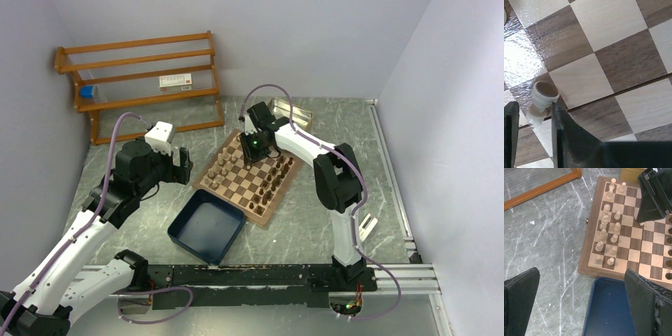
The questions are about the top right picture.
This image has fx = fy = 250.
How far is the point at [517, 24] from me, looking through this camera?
Roughly 0.143 m.

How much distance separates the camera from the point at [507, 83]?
Around 0.160 m.

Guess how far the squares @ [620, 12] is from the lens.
0.134 m from the camera.

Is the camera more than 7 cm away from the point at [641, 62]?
yep

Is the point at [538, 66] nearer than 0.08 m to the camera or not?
nope

